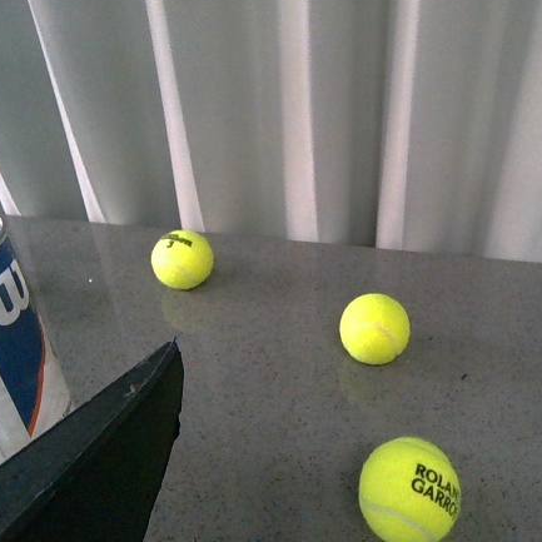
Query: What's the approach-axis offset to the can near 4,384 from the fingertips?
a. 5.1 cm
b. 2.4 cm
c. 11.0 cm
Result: c
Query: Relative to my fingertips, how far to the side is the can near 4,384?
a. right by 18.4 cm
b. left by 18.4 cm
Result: b
